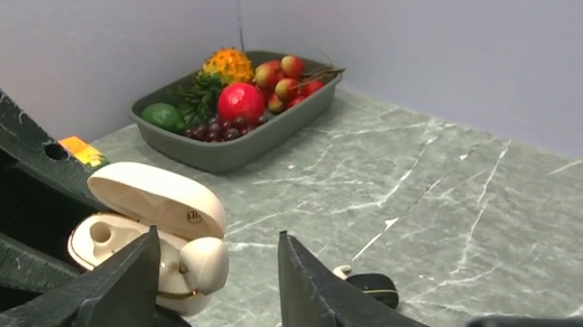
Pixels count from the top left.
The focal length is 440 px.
Euclidean distance, fingertips → the cream charging case at pixel (148,196)?
around 2.9 cm

